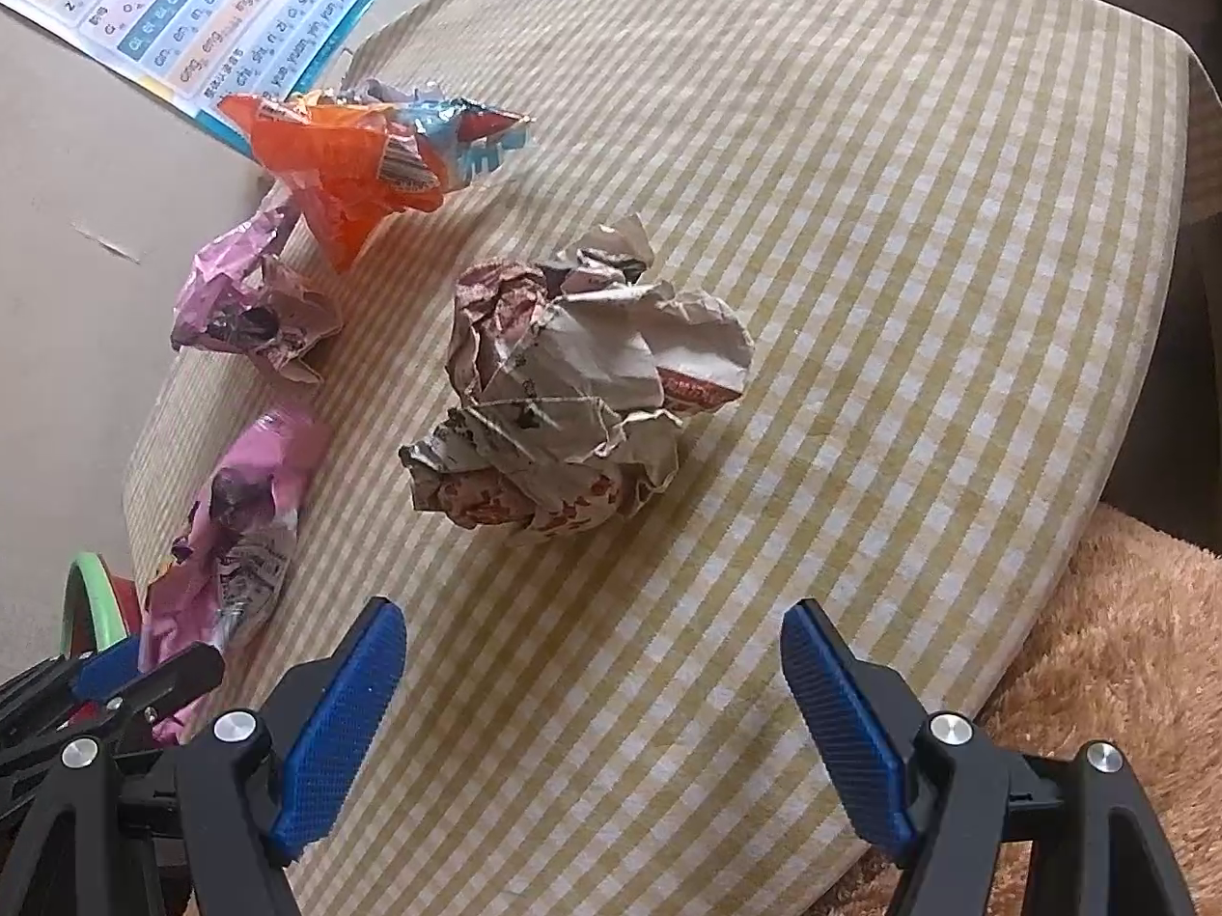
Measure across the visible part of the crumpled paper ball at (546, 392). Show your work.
Real span: about 7.7 cm
Endpoints: (429, 429), (745, 331)
Span in pixels = sqrt((745 - 429)^2 + (429 - 331)^2) = 331 px
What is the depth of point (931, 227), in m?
0.13
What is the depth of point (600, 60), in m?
0.23
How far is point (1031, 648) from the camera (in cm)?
9.9
